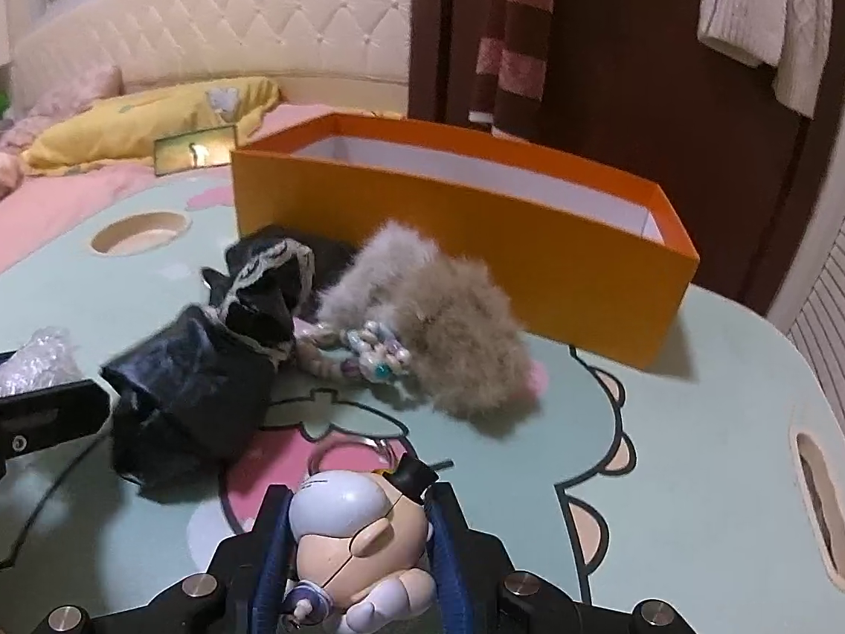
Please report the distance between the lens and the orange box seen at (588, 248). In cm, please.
17 cm
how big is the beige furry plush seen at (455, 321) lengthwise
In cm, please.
6 cm
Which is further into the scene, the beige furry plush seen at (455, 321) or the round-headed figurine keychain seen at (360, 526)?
the beige furry plush
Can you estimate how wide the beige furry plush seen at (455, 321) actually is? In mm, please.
41 mm
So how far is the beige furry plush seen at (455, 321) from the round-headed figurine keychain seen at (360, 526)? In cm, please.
9 cm
